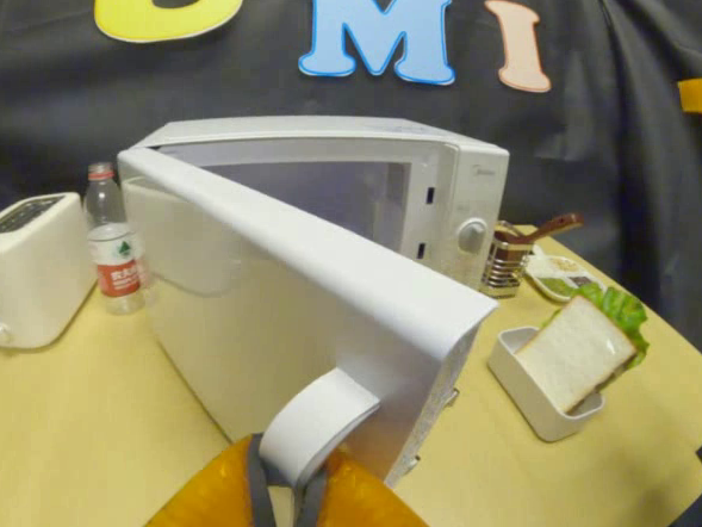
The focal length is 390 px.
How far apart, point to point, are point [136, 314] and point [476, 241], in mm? Estimated: 488 mm.
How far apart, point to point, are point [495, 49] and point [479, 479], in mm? Estimated: 968 mm.
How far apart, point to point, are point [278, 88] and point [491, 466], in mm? Estimated: 773 mm.
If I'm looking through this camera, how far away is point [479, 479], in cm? Looks like 30.0 cm.
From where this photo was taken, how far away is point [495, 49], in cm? Close to 75.2 cm.
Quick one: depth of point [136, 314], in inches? About 19.2 in from the camera.
